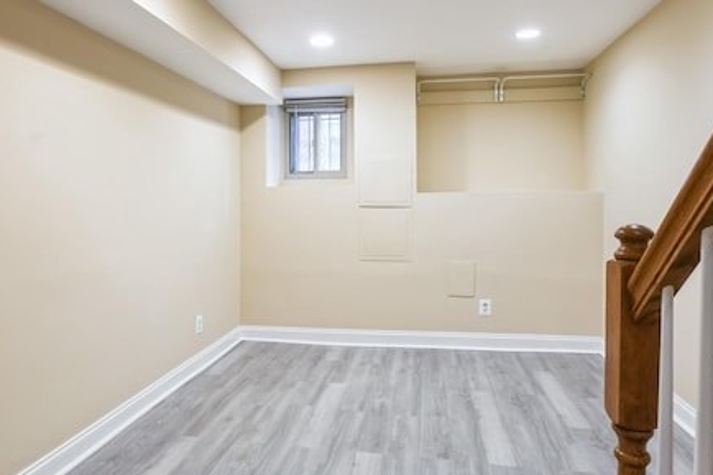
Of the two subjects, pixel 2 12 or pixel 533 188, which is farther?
pixel 533 188

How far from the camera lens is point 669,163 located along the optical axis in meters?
3.06

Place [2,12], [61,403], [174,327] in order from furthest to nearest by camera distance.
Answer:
1. [174,327]
2. [61,403]
3. [2,12]

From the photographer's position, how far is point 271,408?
3047mm

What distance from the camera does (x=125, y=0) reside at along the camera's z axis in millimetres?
2117

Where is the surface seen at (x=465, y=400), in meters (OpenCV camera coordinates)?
(0.69, 1.03, 3.25)

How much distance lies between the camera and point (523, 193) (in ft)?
14.1

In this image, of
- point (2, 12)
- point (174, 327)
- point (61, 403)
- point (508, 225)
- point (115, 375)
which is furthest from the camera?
point (508, 225)

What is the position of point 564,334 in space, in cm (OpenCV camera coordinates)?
(175, 81, 433)

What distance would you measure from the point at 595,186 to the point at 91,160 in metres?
3.90

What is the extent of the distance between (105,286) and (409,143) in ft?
9.02

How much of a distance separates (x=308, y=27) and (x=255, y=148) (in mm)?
1435

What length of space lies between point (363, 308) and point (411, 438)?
1.85m

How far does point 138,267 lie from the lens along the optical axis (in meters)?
2.87

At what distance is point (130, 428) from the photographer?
108 inches

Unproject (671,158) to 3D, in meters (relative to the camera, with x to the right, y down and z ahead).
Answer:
(1.86, -0.47, 3.04)

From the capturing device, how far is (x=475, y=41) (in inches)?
147

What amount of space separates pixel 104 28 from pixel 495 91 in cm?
348

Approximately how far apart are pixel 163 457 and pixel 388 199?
272 cm

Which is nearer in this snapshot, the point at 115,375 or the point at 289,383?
the point at 115,375

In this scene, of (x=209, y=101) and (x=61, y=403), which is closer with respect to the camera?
(x=61, y=403)

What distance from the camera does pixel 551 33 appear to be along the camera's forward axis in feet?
11.8

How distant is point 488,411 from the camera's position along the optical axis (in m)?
3.07
